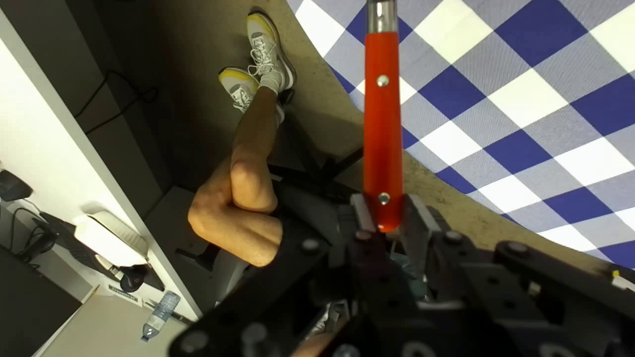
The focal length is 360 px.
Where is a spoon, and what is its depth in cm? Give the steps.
Position in the image: (382, 124)
Opposite edges: (364, 116), (400, 116)
Apparent size = 400 - 364 = 36 px
Actual size ≈ 1.6 cm
Distance from the camera = focal length * actual size / apparent size = 360 * 1.6 / 36 = 16.0 cm
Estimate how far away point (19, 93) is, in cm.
69.2
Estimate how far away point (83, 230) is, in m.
1.056
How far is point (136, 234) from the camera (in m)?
1.112
